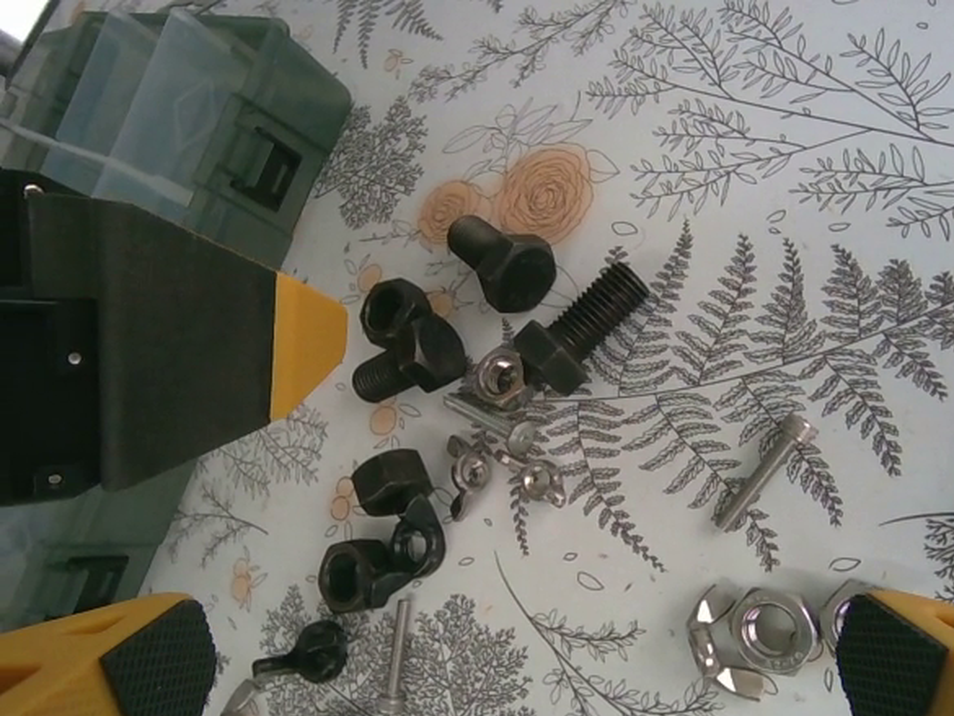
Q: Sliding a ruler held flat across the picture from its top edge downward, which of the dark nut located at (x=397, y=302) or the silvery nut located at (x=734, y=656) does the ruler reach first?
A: the dark nut
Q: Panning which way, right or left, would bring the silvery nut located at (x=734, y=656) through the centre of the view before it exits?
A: right
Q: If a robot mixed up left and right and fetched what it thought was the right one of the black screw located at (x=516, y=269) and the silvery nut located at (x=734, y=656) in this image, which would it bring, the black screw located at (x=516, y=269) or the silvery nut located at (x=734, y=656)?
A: the black screw
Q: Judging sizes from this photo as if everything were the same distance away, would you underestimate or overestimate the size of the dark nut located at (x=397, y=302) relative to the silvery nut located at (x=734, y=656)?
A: underestimate
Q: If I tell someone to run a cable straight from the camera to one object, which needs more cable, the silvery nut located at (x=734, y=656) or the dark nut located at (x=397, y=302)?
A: the dark nut
